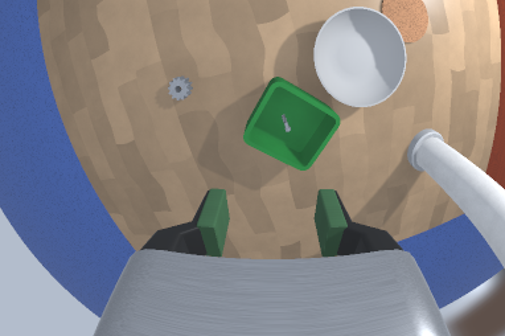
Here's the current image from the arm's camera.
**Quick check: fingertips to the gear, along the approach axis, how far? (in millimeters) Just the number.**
234

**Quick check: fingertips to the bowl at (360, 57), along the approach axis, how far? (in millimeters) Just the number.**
252

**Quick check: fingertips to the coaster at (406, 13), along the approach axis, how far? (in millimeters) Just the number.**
255

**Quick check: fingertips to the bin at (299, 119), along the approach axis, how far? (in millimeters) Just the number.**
249

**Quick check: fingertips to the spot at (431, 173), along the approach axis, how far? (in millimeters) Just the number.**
181

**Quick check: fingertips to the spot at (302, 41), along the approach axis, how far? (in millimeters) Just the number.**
254

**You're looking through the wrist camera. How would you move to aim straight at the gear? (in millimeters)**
left 152, up 27

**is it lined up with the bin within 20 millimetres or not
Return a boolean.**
False

